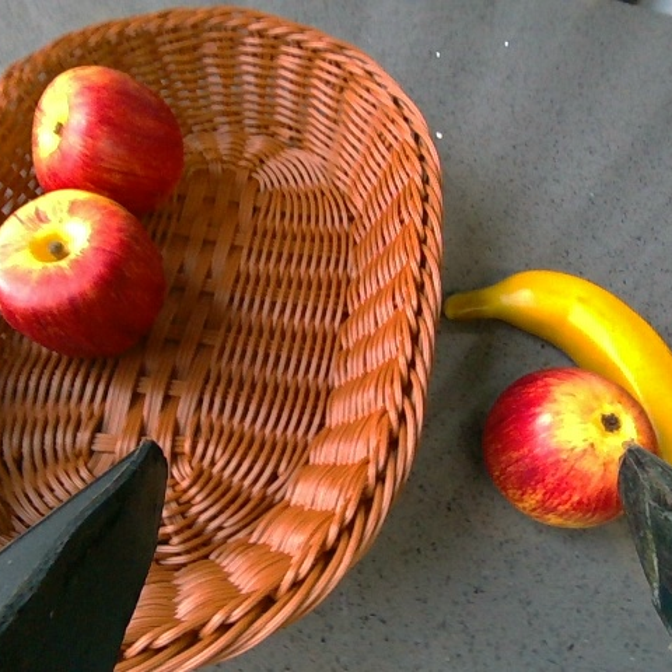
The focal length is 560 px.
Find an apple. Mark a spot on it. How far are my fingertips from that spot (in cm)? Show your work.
Where the fingertips would meet: pixel (385, 462), depth ≈ 10.2 cm
Apple: pixel (74, 265), depth ≈ 22.7 cm
Forward = object depth - fingertip depth = 22.7 - 10.2 = 12.5 cm
Right of the fingertips ≈ -11.6 cm
Down from the fingertips ≈ -5.4 cm
Distance = √(forward² + right² + down²) = √(12.5² + (-11.6)² + (-5.4)²) = 17.9 cm
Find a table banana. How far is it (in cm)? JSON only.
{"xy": [563, 308], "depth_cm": 30.2}
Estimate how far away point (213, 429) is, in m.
0.27
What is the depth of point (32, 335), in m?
0.24
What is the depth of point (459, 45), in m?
0.46
